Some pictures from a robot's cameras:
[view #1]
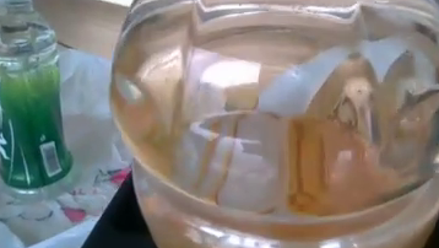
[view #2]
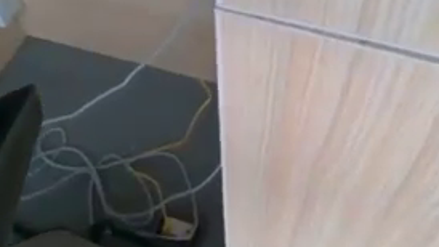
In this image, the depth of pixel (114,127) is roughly 125cm.
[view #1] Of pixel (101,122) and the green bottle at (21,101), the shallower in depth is the green bottle at (21,101).
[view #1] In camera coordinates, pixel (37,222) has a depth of 41cm.
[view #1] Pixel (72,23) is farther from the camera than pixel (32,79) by 40cm.
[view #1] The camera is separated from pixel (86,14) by 75cm.
